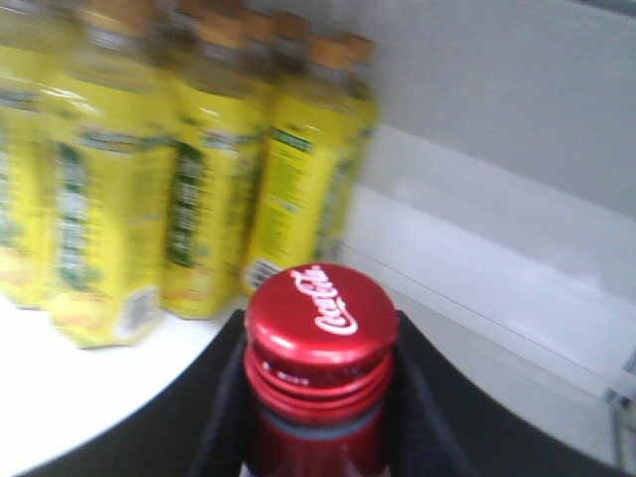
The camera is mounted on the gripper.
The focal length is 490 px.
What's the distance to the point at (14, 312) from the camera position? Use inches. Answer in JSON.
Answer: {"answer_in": 13.5}
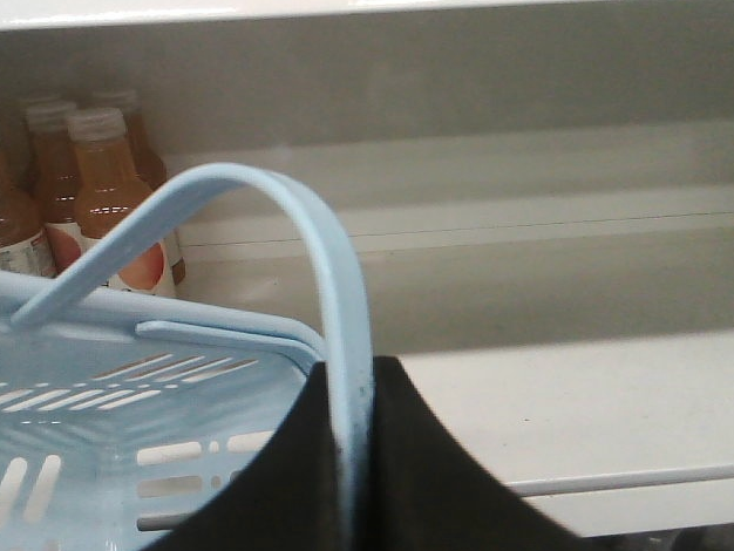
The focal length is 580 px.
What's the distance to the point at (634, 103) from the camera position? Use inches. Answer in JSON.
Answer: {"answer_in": 24.4}
